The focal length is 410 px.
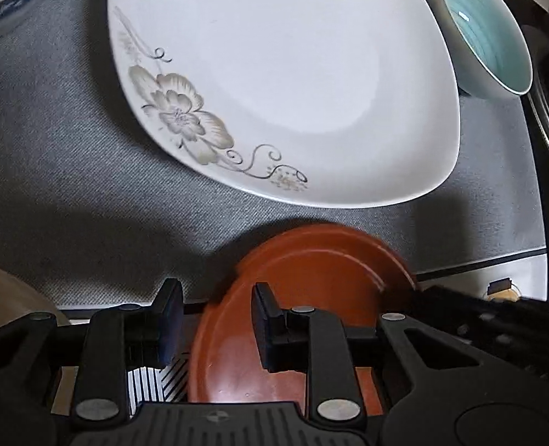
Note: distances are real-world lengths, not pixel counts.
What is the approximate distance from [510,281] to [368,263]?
0.154m

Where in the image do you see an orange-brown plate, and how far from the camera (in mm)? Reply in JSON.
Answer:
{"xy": [306, 282], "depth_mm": 211}

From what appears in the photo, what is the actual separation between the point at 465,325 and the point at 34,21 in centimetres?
27.5

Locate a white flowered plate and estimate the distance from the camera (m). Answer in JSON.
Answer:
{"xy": [278, 68], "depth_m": 0.222}

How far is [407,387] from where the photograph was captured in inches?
2.87

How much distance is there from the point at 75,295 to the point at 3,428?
124 millimetres

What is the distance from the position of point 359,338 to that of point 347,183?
4.64 inches

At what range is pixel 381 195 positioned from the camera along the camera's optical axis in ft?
0.653

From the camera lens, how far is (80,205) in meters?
0.170

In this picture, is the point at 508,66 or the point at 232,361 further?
the point at 508,66

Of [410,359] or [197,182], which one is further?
[197,182]

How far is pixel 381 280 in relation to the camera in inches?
9.20

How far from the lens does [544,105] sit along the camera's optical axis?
1.225 feet

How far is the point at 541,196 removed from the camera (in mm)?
341

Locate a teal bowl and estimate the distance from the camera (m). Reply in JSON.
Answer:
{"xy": [487, 30], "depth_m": 0.313}

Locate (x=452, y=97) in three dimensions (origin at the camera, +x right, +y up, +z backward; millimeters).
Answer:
(113, 75, -233)

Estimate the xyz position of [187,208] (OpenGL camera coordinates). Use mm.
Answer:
(-41, 7, -192)

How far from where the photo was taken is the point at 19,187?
0.158m

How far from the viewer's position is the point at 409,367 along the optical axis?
0.076 metres

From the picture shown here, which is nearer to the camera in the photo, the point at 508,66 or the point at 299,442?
the point at 299,442
